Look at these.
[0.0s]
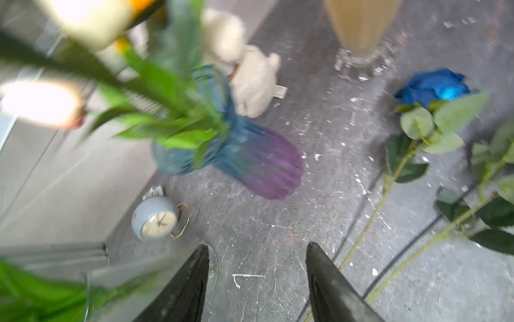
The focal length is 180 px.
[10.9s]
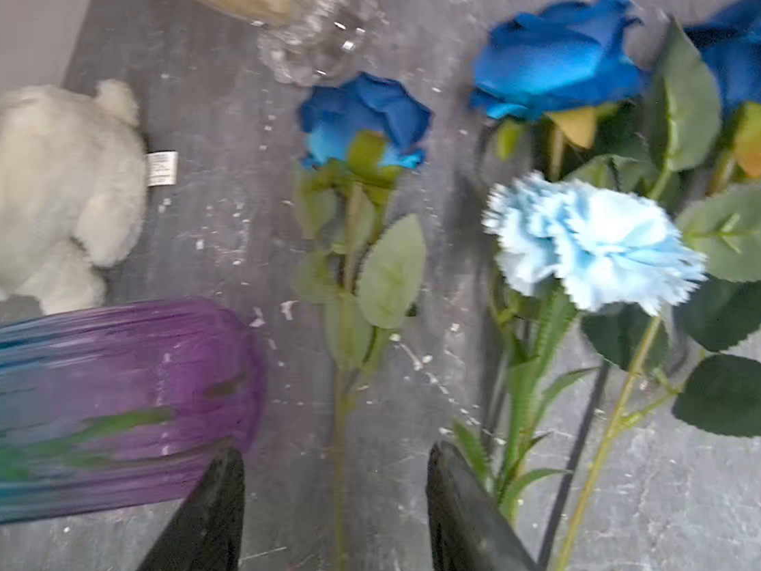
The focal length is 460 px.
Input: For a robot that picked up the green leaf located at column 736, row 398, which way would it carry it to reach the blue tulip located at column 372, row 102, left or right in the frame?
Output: left
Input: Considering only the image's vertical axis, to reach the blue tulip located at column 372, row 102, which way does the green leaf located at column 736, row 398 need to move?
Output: up
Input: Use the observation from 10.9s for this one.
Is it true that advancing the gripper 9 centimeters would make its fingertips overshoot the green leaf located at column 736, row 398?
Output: yes
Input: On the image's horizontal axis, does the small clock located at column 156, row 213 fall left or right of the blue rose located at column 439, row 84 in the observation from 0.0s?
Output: left
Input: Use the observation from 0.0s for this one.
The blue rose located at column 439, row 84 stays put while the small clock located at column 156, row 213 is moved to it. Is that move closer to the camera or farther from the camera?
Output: closer
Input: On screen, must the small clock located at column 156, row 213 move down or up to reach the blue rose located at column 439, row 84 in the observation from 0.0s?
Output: up
